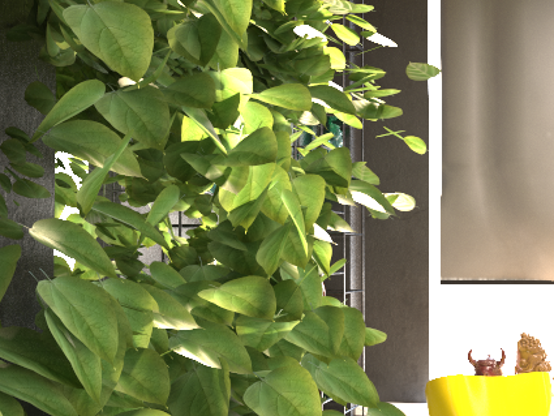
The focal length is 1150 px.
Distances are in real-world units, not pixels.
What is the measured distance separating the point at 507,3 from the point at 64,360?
258 inches

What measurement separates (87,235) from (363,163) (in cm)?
64

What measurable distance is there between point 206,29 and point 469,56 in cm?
613

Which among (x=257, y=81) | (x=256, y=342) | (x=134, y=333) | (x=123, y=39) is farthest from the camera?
(x=257, y=81)

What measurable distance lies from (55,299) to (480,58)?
654 cm

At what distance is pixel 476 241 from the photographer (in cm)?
710

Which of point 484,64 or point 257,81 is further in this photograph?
point 484,64

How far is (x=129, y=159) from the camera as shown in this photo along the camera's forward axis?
90cm

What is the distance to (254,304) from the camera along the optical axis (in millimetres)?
1012

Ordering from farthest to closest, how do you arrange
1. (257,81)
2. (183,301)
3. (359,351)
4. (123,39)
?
(257,81) > (359,351) > (183,301) > (123,39)

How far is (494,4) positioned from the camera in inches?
280

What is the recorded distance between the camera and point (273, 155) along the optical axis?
40.7 inches

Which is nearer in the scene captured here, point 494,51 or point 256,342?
point 256,342

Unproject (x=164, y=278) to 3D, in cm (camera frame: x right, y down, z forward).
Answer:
(-10, 7, 108)

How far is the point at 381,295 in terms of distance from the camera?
7261mm

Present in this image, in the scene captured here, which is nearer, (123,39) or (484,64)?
(123,39)

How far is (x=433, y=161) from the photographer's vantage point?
7.37 meters

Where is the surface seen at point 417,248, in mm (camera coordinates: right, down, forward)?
(884, 253, 7208)

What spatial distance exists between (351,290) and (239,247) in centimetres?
578

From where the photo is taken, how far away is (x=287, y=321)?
111cm

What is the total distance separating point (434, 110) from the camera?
24.4 feet

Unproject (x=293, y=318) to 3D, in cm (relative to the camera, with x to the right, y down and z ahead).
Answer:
(2, 11, 111)

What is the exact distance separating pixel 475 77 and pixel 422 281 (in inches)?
51.5
